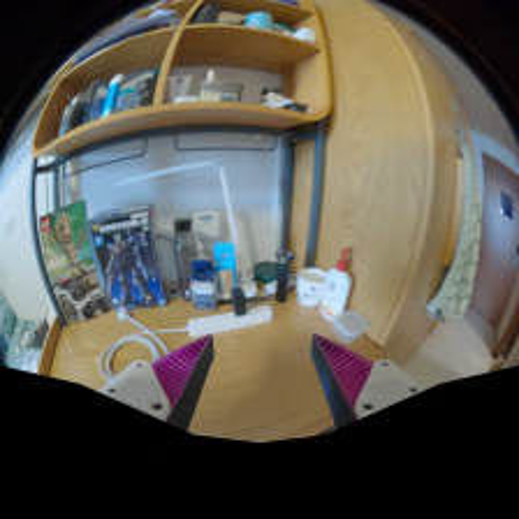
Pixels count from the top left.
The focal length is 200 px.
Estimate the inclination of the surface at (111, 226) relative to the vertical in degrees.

~3°.

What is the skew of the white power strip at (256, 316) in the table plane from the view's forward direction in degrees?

~69°.

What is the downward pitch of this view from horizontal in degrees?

~25°.

